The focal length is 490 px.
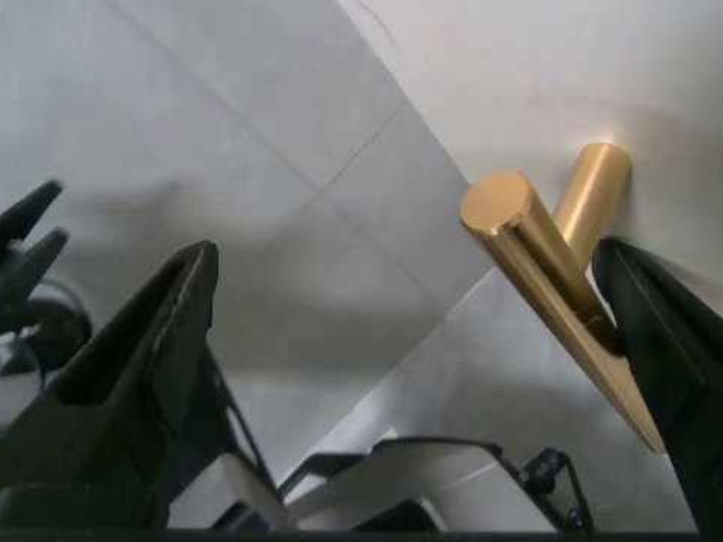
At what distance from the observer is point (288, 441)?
94.8 cm

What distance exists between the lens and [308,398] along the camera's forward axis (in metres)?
0.885

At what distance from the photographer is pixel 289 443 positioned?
95.2 cm

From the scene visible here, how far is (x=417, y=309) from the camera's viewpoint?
0.847 m

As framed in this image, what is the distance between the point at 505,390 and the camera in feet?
2.710

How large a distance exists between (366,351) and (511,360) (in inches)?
9.86

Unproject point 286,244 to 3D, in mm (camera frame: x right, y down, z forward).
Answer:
(-101, -36, 676)

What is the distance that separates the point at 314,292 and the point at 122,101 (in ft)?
1.181

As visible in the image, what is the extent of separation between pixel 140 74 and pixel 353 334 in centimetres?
49.7

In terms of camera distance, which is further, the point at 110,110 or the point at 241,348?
the point at 241,348

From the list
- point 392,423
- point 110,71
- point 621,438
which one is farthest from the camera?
point 392,423

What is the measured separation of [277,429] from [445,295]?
39.8 cm

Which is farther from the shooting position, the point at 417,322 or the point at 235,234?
the point at 417,322

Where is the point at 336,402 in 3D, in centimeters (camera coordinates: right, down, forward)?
(-4.5, 24.8, 92.3)

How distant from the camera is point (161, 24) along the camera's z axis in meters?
0.478

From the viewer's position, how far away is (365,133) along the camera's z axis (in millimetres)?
618

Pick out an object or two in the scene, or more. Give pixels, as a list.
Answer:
- handle (552,271)

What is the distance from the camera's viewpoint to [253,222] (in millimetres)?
638
